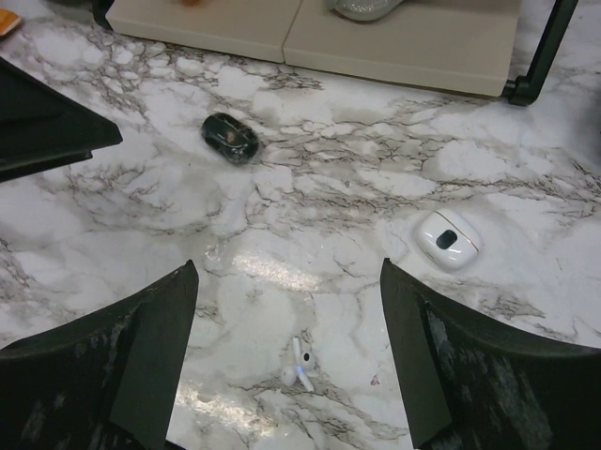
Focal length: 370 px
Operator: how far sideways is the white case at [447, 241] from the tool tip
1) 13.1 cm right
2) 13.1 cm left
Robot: 1
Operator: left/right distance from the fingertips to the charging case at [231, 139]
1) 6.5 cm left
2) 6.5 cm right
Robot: 1
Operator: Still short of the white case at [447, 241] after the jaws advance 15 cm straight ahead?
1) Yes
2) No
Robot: 2
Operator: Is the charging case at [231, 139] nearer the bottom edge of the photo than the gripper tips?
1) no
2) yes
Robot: 1
